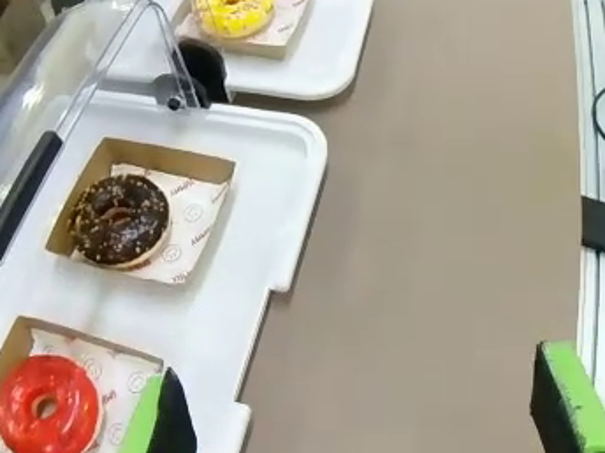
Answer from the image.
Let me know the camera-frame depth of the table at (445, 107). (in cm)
It's roughly 62.6 cm from the lens.
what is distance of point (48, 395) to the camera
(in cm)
Close to 47.3 cm.
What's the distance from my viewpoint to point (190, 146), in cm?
Roughly 60.2 cm.
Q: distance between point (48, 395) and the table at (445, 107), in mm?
I get 459 mm.
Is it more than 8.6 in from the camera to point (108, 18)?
yes
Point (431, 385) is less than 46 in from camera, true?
yes
